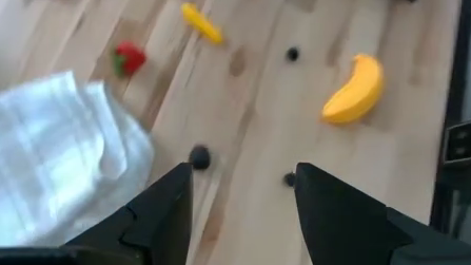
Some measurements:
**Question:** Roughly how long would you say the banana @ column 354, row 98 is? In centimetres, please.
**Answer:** Best guess, 8.5 cm.

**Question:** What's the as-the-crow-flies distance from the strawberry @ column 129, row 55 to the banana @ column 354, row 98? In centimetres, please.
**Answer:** Around 24.7 cm, point to point.

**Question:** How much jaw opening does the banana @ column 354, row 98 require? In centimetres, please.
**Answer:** Maybe 3.8 cm.

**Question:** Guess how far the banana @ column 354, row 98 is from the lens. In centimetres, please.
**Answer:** Maybe 36.8 cm.

